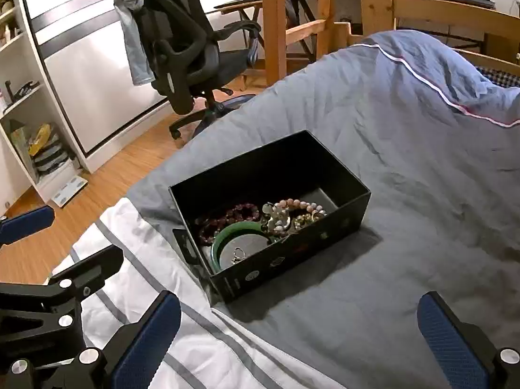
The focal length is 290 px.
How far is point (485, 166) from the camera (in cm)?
34.7
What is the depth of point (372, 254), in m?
0.297
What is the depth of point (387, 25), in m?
0.695
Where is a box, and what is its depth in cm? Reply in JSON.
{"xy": [294, 166], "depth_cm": 36.1}
